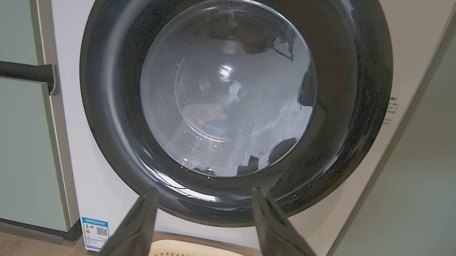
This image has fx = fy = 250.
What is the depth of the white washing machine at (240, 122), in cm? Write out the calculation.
Physical size ≈ 58.8 cm
Opposite edges: (65, 122), (398, 122)
Size in pixels = 398 − 65 = 333 px
Depth = focal length × physical size ÷ size in pixels = 250 × 58.8 ÷ 333 = 44.1 cm
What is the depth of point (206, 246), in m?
0.565
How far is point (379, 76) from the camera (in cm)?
33.1
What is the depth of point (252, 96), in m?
0.415
